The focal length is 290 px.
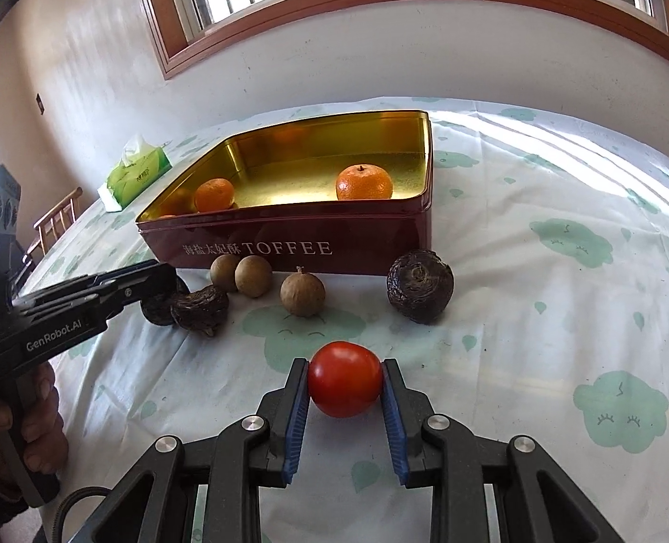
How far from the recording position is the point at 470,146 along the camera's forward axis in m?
0.279

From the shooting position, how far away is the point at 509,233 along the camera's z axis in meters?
0.173

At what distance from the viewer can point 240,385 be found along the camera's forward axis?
0.138m

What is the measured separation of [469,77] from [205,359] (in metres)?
0.654

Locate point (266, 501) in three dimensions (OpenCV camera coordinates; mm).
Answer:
(-30, 97, 93)

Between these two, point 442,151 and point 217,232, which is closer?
point 217,232

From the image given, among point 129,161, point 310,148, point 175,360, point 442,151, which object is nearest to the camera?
point 175,360

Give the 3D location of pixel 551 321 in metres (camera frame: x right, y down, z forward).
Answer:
(0.115, 0.024, 0.122)

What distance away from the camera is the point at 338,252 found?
16.7 centimetres

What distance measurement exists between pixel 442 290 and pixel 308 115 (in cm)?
47.2

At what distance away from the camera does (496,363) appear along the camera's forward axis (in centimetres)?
11.6

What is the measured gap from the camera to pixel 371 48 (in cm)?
50.3

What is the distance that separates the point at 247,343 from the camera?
156 millimetres

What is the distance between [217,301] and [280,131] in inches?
8.87

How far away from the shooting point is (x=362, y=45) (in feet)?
1.655

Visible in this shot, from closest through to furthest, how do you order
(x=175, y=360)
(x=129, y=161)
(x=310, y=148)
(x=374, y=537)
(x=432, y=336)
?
(x=374, y=537)
(x=432, y=336)
(x=175, y=360)
(x=310, y=148)
(x=129, y=161)

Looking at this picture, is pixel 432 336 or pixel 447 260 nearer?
pixel 432 336

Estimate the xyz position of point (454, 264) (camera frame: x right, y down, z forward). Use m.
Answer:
(0.071, -0.005, 0.164)

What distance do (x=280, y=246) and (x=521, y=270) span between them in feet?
0.481

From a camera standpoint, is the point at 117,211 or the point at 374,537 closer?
the point at 374,537

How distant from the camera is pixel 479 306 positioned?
0.140 m

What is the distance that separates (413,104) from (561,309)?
42.1cm

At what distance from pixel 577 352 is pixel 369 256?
0.127 m
